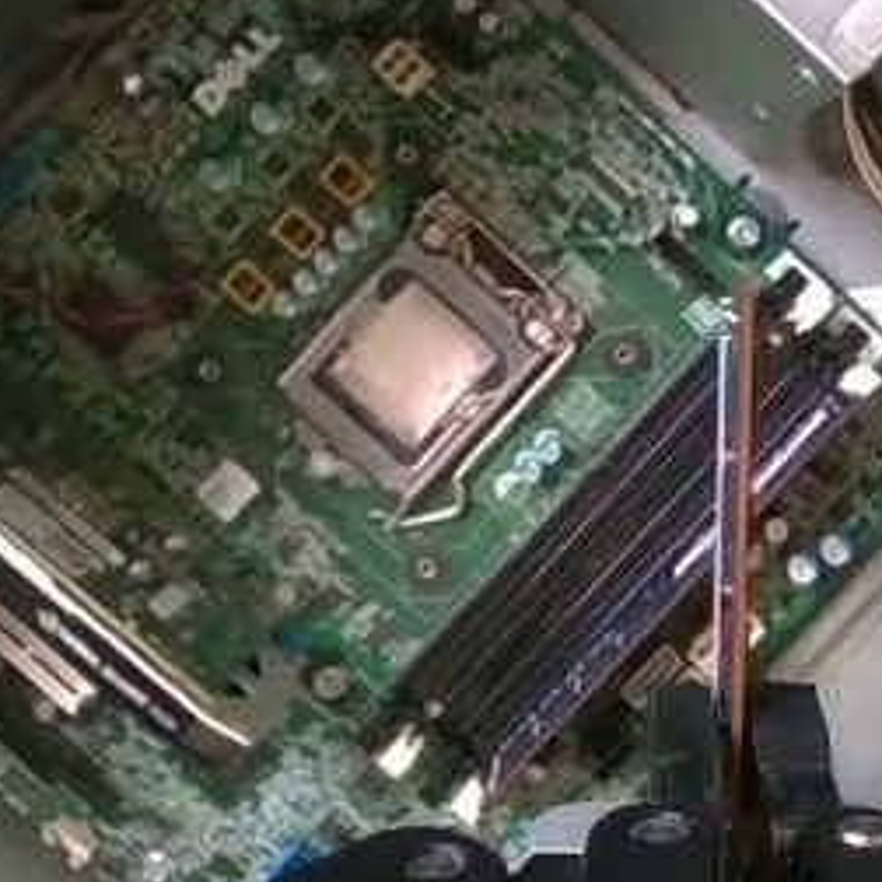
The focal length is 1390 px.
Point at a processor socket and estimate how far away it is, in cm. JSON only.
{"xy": [435, 351], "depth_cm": 35.1}
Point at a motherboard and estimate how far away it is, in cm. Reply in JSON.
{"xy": [243, 470], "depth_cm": 35.6}
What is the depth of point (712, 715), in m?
0.156
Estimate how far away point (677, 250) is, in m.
0.347
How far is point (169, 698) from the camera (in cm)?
28.7
